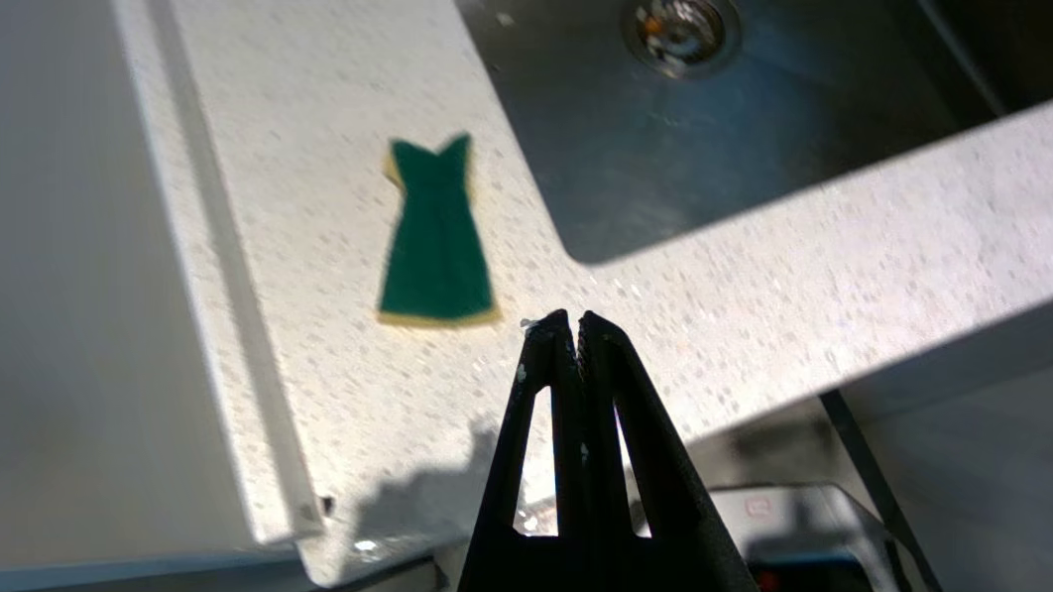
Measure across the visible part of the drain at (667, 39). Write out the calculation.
Actual span ≈ 11.0 cm
Opposite edges: (625, 39), (740, 39)
Span in the image = 740 − 625 = 115 px
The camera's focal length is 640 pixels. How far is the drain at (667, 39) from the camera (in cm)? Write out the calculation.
Depth = focal length × actual span / span in the image = 640 × 11.0 / 115 = 61.2 cm
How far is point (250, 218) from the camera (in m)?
0.336
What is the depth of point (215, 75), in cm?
36.4
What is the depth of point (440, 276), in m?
0.325
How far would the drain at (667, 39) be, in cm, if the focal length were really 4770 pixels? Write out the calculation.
Depth = focal length × actual span / span in the image = 4770 × 11.0 / 115 = 456.3 cm
